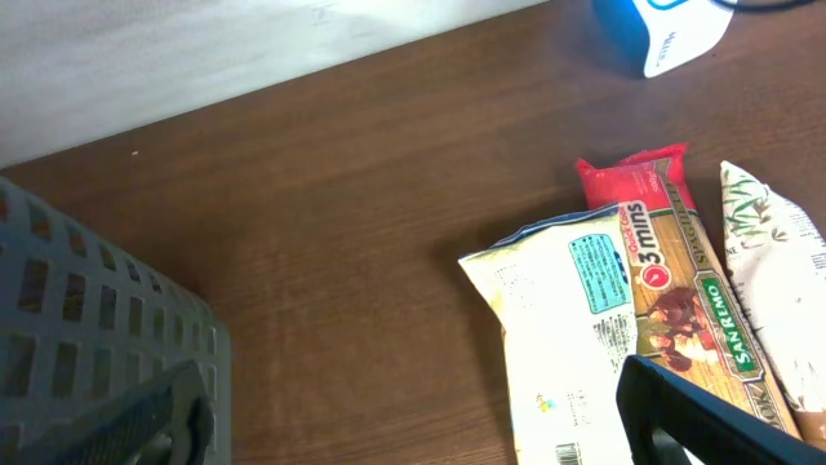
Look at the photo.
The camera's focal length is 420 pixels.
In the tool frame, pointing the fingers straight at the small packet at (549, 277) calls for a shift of 10.5 cm to the right and 10.2 cm down.
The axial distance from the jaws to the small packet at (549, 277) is 20.8 cm.
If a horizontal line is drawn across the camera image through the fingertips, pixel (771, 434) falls below it.
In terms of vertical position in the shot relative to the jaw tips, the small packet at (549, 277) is further up.
